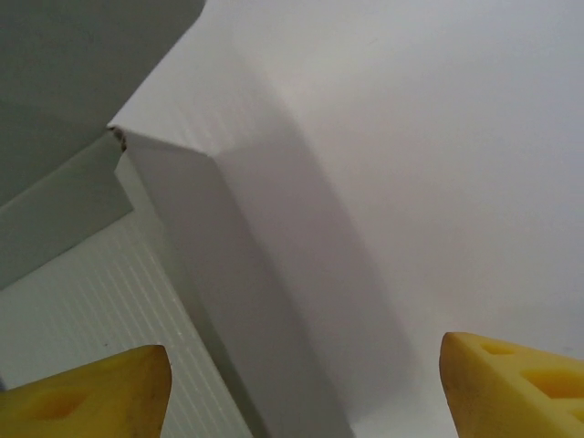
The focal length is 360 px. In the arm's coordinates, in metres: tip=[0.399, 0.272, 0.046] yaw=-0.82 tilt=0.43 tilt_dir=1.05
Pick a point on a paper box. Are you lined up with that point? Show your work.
Paper box: at (265, 275)
Going straight down, the gripper lands at: (307, 323)
Error right in the picture: about -0.013 m
Error up in the picture: about 0.017 m
Picture right, in the arm's axes = (cos(yaw), sin(yaw)) = (cos(-0.82), sin(-0.82)) = (0.682, -0.731)
Picture up, in the arm's axes = (-sin(yaw), cos(yaw)) = (0.731, 0.682)
Move = error right * picture right + error up * picture up = -0.013 * (0.682, -0.731) + 0.017 * (0.731, 0.682) = (0.004, 0.021) m
Goal = tip + move = (0.399, 0.272) + (0.004, 0.021) = (0.403, 0.293) m
Length of the move = sqrt(0.004^2 + 0.021^2) = 0.021 m
Lined up (within 0.02 m)? 0.021 >= 0.02, so no
